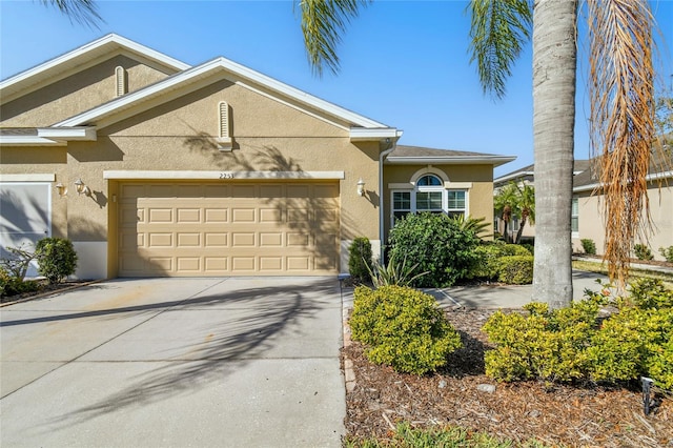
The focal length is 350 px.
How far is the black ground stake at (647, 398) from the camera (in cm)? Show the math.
Endpoints: (644, 376), (647, 415)
Physical span ≈ 31.4 cm
Apparent span = √((647 - 644)² + (415 - 376)²) = 39 px
Depth = focal length × physical span / apparent span = 350 × 31.4 / 39 = 281.8 cm
